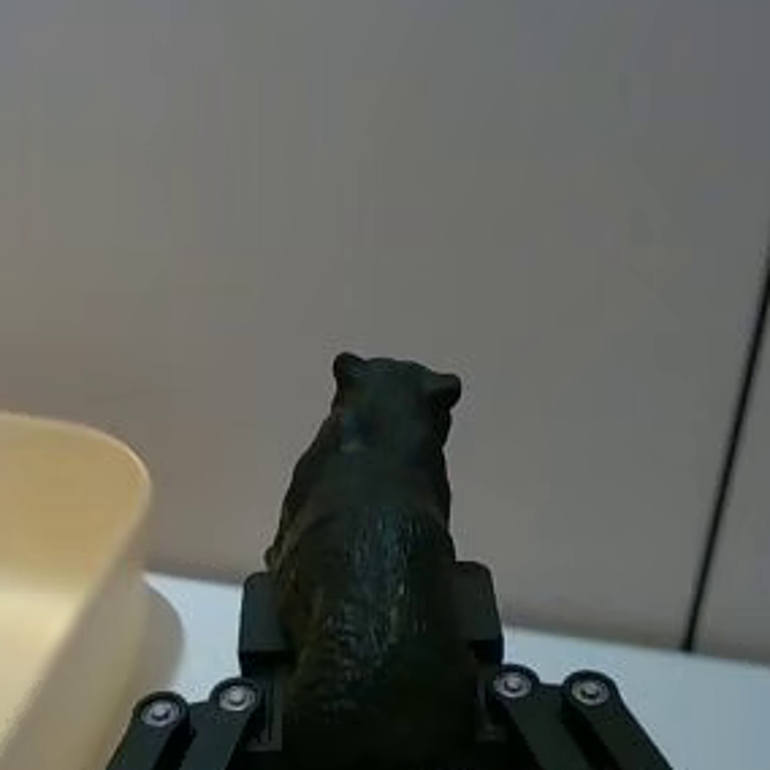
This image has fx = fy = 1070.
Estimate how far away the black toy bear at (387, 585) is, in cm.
15.6
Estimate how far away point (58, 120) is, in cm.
38.1
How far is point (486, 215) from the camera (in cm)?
37.0
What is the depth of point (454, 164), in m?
0.363
